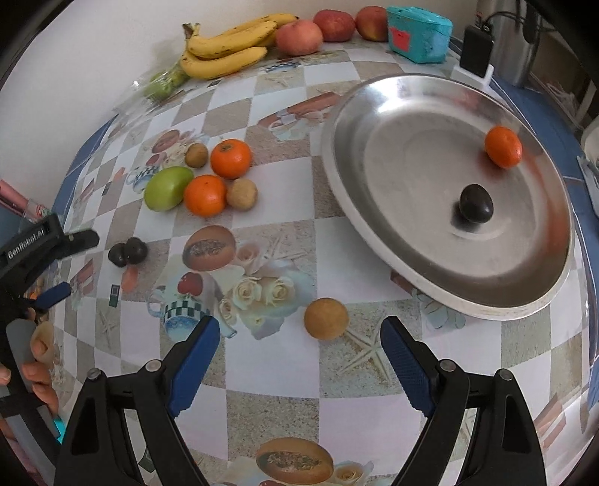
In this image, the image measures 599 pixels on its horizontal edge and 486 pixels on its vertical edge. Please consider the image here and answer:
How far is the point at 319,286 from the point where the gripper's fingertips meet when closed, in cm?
2.9

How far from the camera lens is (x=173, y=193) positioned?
7.08 inches

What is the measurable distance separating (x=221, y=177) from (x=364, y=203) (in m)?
0.121

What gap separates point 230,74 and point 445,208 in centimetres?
36.8

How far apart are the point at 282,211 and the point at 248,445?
0.179 metres

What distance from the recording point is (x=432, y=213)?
145mm

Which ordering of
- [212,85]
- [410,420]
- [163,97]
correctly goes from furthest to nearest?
1. [163,97]
2. [212,85]
3. [410,420]

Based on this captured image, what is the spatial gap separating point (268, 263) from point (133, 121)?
17.88 inches

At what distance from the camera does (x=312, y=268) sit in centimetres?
15.3

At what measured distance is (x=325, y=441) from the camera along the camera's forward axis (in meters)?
0.113

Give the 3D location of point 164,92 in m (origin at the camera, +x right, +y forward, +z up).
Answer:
(-0.253, 0.294, 0.313)

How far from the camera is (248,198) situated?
0.164 meters

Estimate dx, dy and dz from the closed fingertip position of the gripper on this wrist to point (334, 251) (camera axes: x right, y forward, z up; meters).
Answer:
(0.023, 0.024, 0.040)

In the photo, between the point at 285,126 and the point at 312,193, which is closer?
the point at 312,193

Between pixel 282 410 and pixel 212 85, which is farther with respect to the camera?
pixel 212 85

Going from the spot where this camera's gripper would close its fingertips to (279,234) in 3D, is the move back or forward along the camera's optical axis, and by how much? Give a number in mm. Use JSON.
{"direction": "forward", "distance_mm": 37}

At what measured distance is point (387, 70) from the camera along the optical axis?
205 mm

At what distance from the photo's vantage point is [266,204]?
0.177m

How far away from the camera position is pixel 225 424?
0.129 meters

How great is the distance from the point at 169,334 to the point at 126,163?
11.32 inches

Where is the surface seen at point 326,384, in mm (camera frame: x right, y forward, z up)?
(18, 128, -80)

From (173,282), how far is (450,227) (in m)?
0.223

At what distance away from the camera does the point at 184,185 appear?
18.6cm

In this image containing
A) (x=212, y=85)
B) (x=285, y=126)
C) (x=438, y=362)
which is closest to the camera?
(x=438, y=362)

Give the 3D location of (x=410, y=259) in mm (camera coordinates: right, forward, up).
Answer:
(69, 129, -1)

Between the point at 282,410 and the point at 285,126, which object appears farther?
the point at 285,126

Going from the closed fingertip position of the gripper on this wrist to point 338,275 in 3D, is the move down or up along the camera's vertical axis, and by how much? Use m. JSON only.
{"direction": "up", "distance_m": 0.025}
